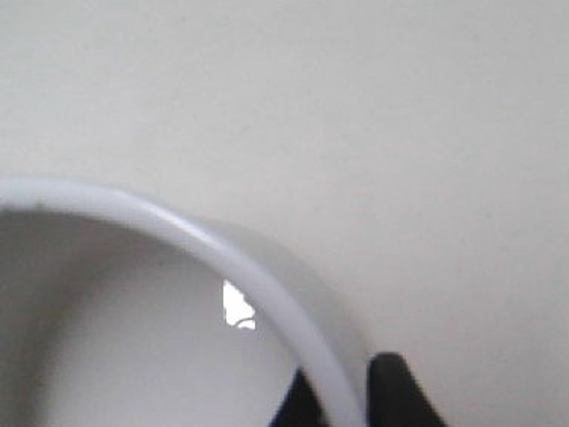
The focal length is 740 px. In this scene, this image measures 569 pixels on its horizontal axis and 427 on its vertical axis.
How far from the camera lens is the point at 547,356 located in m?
0.220

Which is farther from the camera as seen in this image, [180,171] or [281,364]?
[180,171]

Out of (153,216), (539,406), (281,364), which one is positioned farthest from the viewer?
(539,406)

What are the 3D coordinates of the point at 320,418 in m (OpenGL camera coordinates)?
(0.005, -0.026, -0.094)

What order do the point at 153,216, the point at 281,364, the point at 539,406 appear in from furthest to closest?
1. the point at 539,406
2. the point at 281,364
3. the point at 153,216

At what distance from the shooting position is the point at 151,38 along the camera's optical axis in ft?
0.744

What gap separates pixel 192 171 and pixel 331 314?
59mm

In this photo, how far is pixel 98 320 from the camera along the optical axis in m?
0.177

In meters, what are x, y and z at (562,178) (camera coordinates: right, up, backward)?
(0.087, 0.011, -0.229)

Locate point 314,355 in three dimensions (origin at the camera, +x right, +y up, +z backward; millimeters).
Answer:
(4, -19, -99)

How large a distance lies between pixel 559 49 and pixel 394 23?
0.179ft

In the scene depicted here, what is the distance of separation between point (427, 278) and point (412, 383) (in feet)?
0.406

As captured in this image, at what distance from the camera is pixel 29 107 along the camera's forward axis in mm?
221

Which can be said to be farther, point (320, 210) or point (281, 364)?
point (320, 210)

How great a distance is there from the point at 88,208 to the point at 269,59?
0.450 feet

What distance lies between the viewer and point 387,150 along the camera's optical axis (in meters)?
0.227

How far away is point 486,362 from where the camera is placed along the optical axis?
0.218m

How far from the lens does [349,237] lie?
0.222 metres

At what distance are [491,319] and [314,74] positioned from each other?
0.092 metres

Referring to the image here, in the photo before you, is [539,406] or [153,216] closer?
[153,216]

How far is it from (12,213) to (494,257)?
0.155 meters

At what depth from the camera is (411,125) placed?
228 mm

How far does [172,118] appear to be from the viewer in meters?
0.224
